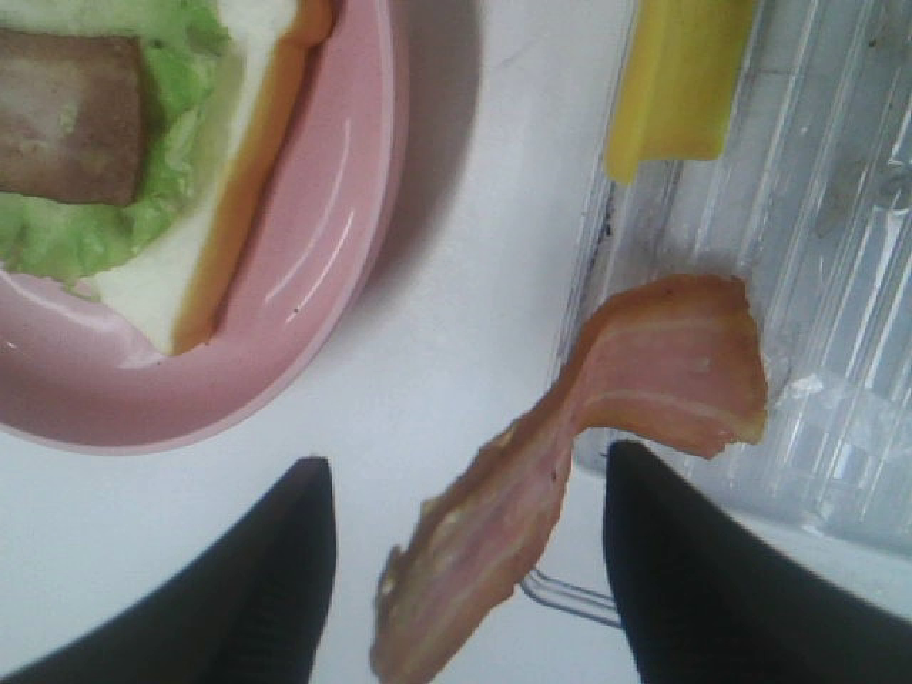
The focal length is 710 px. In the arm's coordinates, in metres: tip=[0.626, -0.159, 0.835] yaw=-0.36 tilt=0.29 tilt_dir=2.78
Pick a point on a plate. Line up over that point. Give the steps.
Plate: pixel (87, 385)
Where the gripper would land: (456, 500)
Offset right in the picture ≈ -0.139 m
Offset up in the picture ≈ -0.030 m, ignoring height (the point only appears above the landing spot because of the viewpoint)
Picture right, in the arm's axes = (cos(yaw), sin(yaw)) = (cos(-0.36), sin(-0.36)) = (0.936, -0.352)
Picture up, in the arm's axes = (-sin(yaw), cos(yaw)) = (0.352, 0.936)
Move = offset right × picture right + offset up × picture up = -0.139 × (0.936, -0.352) + (-0.030) × (0.352, 0.936) = (-0.141, 0.021) m
Goal = tip + move = (0.626, -0.159) + (-0.141, 0.021) = (0.485, -0.138) m
Length of the move = √((-0.141)² + 0.021²) = 0.143 m
Lined up before the move (within 0.02 m)? 0.143 ≥ 0.02, so no
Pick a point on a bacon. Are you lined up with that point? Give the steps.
Bacon: pixel (663, 366)
Where the gripper would land: (456, 500)
Offset right in the picture ≈ 0.035 m
Offset up in the picture ≈ -0.001 m
Picture right, in the arm's axes = (cos(yaw), sin(yaw)) = (cos(-0.36), sin(-0.36)) = (0.936, -0.352)
Picture up, in the arm's axes = (-sin(yaw), cos(yaw)) = (0.352, 0.936)
Move = offset right × picture right + offset up × picture up = 0.035 × (0.936, -0.352) + (-0.001) × (0.352, 0.936) = (0.032, -0.013) m
Goal = tip + move = (0.626, -0.159) + (0.032, -0.013) = (0.658, -0.172) m
Length of the move = √(0.032² + (-0.013)²) = 0.035 m
Lined up (within 0.02 m)? 0.035 ≥ 0.02, so no
